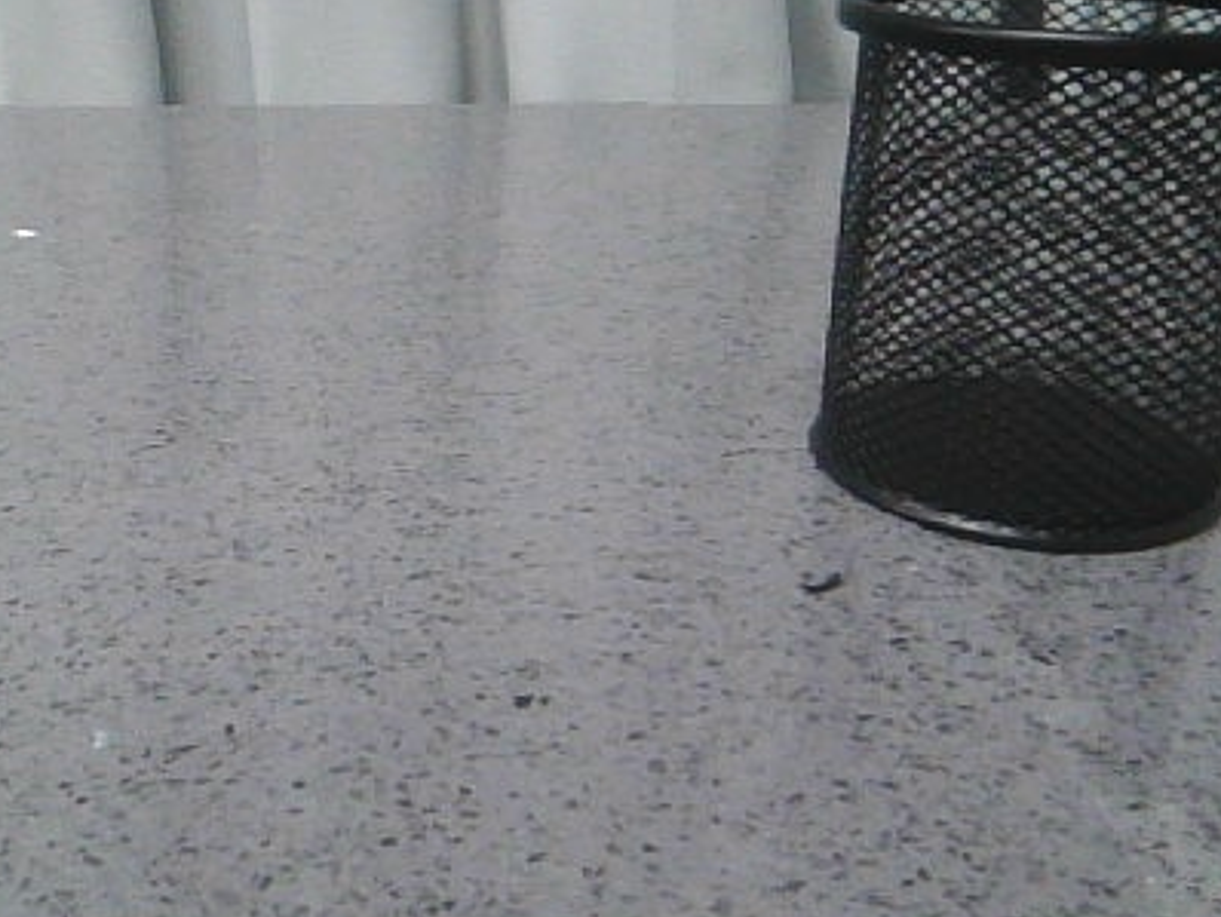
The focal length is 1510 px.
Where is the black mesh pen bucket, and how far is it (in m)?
(1059, 191), 0.263 m
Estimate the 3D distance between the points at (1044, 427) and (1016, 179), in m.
0.047
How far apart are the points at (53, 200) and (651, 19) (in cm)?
27.9
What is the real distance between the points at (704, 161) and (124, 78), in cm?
26.1
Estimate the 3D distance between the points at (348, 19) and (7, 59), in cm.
15.3
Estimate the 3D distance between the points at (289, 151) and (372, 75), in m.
0.051
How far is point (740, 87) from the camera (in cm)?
66.7
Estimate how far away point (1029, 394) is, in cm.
27.9
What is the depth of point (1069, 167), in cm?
26.2
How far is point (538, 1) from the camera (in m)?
0.663
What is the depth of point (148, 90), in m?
0.676
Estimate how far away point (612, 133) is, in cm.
68.0
